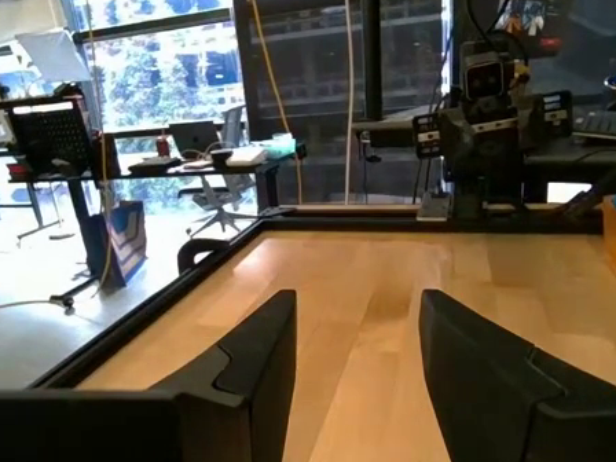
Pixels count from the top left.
<question>what depth is the point at [525, 296] at
Give it in cm. A rough figure will do.</question>
<answer>50 cm</answer>
<question>How far from the camera would you say the point at [114, 261] is? Give it in cm. A rough figure will do.</question>
<answer>300 cm</answer>
<question>Camera distance of the point at [329, 35]? Give it in cm. A rough figure will do.</question>
<answer>332 cm</answer>
<question>Tell me whether the point at [384, 351] is closer to the camera than the point at [547, 256].</question>
<answer>yep</answer>
<question>Work out how far the point at [303, 11] is from the point at [329, 35]. Give it in cm. A rough figure will do.</question>
<answer>26 cm</answer>
<question>How far into the scene is the point at [303, 11], counting from the camera? Give it in cm. A rough figure will do.</question>
<answer>331 cm</answer>
<question>From the camera, how far is the point at [589, 136]? Give it in cm. A rough figure will do.</question>
<answer>107 cm</answer>
